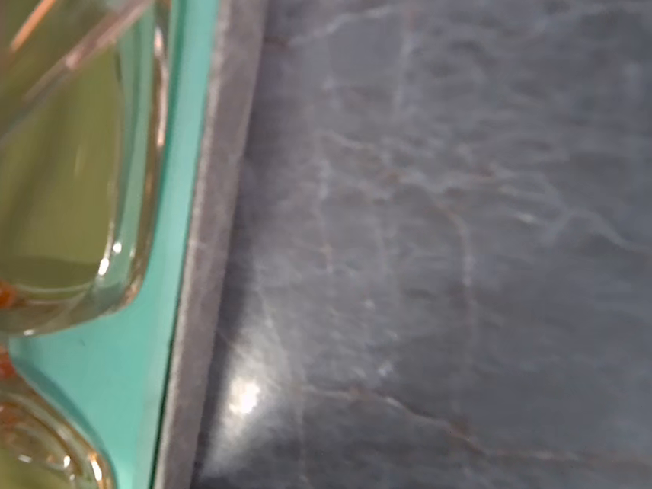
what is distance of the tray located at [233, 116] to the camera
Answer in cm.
The distance between the camera and the tray located at [233, 116] comes out to 7.0 cm.
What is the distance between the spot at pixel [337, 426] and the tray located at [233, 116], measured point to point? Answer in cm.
Measured point to point, the spot at pixel [337, 426] and the tray located at [233, 116] are 4.7 cm apart.
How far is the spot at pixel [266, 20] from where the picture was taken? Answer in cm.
From the look of it, the spot at pixel [266, 20] is 6.9 cm from the camera.
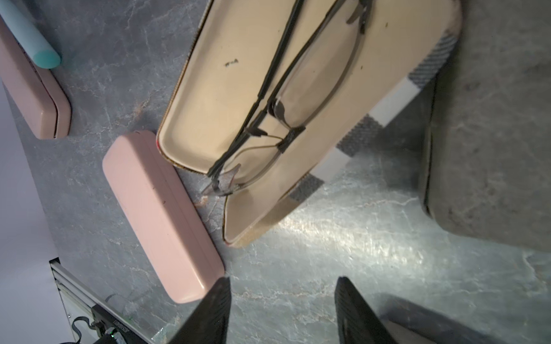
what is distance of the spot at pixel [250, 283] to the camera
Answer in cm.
The distance between the camera and the spot at pixel [250, 283] comes out to 20.4 cm.
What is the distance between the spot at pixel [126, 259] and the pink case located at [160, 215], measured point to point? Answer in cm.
Measured point to point, the spot at pixel [126, 259] and the pink case located at [160, 215] are 18.7 cm apart.
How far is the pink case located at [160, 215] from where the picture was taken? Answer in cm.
From the look of it, the pink case located at [160, 215] is 19.4 cm from the camera.
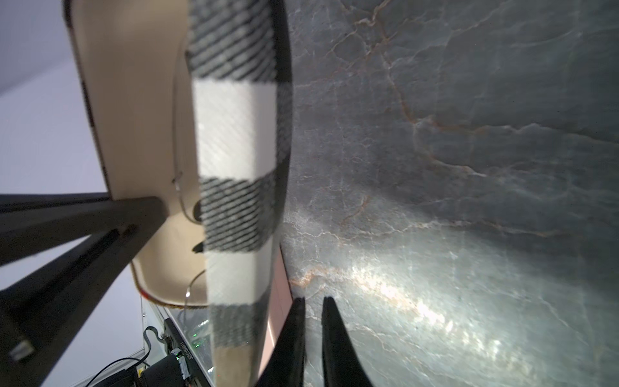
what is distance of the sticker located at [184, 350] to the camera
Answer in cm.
The distance between the camera and the sticker located at [184, 350] comes out to 41.0 cm.
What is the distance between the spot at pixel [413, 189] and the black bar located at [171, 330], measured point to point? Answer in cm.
Measured point to point, the spot at pixel [413, 189] and the black bar located at [171, 330] are 55.2 cm apart.
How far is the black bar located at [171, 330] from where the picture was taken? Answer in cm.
From the look of it, the black bar located at [171, 330] is 45.2 cm from the camera.
